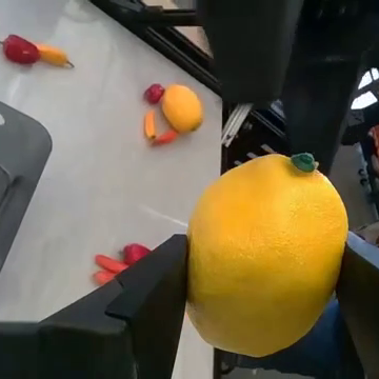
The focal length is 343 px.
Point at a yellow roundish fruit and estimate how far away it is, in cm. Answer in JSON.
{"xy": [267, 253], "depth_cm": 8.6}
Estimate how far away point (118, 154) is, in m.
0.451
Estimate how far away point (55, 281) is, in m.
0.336
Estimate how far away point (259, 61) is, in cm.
7.4
